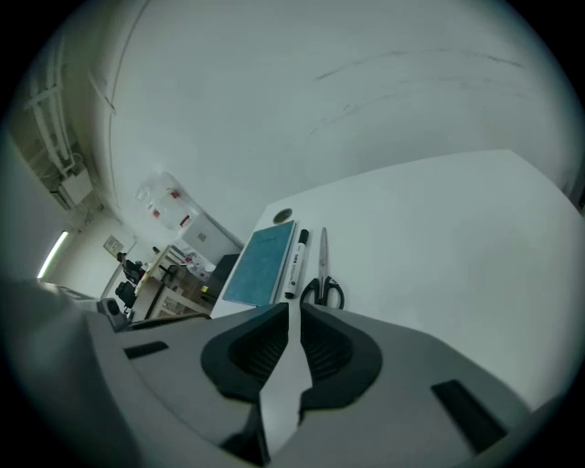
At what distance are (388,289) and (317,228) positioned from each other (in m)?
0.187

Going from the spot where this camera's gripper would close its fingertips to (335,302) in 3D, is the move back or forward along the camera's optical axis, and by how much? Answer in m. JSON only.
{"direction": "forward", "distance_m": 0.074}

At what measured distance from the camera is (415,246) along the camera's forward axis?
16.7 cm

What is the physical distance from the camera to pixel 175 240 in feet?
2.991

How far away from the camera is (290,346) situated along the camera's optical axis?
16.4 cm

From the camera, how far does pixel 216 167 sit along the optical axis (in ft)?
2.259

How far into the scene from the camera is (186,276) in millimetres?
2478

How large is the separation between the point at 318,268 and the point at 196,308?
112.9 centimetres

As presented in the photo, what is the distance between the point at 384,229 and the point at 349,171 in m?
0.425

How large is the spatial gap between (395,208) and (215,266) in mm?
1238

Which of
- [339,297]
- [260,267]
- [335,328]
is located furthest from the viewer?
[260,267]

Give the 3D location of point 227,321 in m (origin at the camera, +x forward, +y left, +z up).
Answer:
(0.064, 0.036, -0.048)

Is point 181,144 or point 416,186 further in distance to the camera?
point 181,144

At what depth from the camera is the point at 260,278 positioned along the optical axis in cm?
26.9

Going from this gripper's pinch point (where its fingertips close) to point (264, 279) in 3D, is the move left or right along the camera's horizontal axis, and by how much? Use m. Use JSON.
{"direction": "left", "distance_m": 0.050}

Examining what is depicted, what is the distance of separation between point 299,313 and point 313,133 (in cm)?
58.9

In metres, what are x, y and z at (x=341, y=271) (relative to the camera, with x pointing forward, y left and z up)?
(0.210, -0.077, -0.059)

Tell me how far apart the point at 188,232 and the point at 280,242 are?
970mm

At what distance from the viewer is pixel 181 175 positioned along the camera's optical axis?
0.784 metres

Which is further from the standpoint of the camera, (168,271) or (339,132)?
(168,271)

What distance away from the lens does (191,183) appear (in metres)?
0.823

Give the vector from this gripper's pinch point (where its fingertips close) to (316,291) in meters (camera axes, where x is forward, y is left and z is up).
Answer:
(0.094, -0.043, -0.034)

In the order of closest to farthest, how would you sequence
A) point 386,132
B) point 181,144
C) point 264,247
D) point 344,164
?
1. point 264,247
2. point 386,132
3. point 344,164
4. point 181,144

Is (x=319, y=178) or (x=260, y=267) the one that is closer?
(x=260, y=267)

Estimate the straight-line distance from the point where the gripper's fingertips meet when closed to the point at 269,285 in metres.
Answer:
0.150

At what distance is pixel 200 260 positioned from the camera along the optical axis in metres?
1.044

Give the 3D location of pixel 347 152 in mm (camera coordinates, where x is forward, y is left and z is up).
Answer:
(485, -218, 329)
